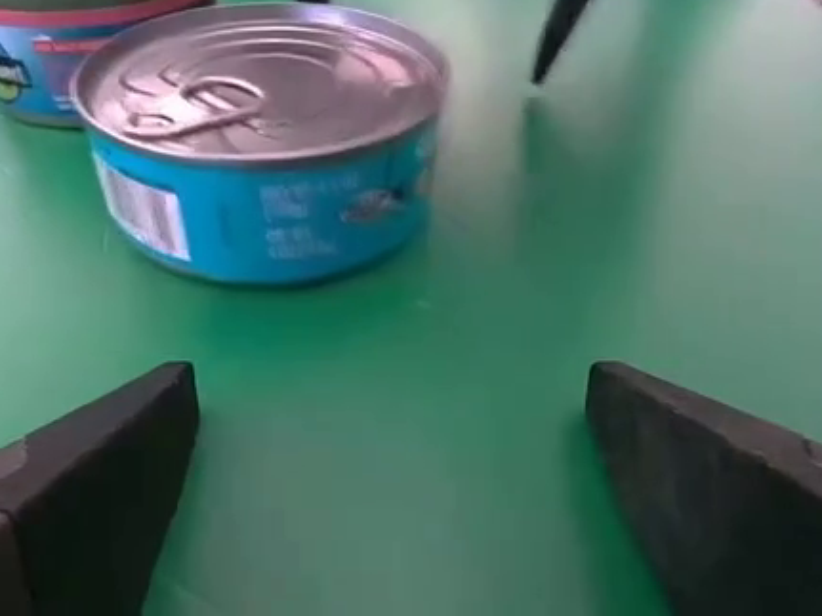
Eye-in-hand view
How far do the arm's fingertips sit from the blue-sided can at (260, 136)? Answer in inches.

2.2 inches

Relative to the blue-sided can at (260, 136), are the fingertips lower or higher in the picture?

lower

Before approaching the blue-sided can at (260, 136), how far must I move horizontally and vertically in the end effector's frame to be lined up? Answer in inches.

left by 1.0 inches, then up by 1.6 inches

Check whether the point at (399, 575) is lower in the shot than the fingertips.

yes

